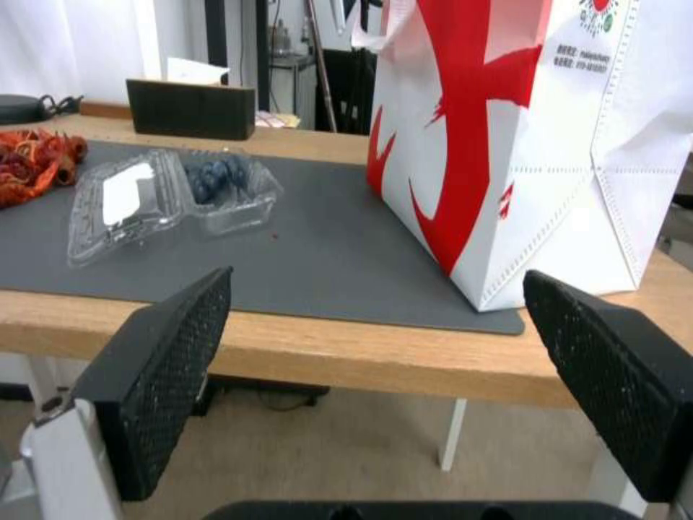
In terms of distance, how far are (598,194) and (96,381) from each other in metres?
0.367

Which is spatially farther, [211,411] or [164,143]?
[211,411]

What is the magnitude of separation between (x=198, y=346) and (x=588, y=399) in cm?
10.4

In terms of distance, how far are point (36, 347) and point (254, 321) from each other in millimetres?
161

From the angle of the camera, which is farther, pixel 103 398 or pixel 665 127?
pixel 665 127

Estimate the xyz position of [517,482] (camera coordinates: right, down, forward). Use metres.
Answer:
(0.538, 0.527, 1.113)

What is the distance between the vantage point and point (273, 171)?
1.884 ft

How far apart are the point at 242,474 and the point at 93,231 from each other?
2.778ft

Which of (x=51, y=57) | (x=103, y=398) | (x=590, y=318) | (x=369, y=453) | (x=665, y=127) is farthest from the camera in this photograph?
(x=369, y=453)

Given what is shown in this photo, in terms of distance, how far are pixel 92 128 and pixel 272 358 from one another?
70.8 centimetres

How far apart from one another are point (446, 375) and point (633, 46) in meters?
0.238

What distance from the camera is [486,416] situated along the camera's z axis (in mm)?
1290

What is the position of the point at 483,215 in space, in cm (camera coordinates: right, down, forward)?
(11.1, -2.8, 29.0)

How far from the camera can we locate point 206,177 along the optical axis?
464 mm

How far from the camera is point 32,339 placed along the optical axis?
0.846ft

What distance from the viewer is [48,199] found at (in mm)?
419

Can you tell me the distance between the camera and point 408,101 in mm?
372

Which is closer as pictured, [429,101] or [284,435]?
[429,101]

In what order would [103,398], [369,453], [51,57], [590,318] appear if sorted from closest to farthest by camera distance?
[103,398], [590,318], [51,57], [369,453]

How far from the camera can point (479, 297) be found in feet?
0.995

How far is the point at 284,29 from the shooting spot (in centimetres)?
193.9

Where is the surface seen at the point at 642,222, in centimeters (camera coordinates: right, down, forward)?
(28.4, -2.9, 33.7)

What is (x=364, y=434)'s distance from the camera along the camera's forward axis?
116.8cm
